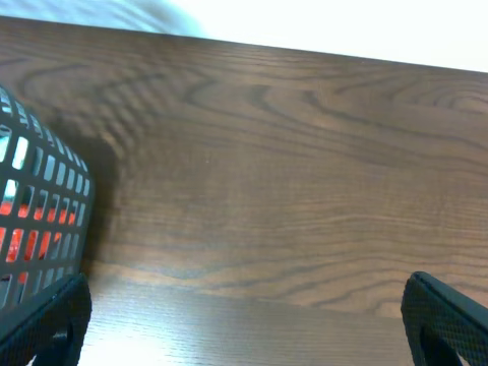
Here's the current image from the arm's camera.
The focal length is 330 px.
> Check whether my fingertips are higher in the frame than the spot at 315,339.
yes
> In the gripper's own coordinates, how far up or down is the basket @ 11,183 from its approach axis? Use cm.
down 3.4
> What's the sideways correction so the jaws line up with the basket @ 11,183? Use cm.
left 18.3
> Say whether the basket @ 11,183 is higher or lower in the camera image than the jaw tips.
higher
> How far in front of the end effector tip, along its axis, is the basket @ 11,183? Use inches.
6.1
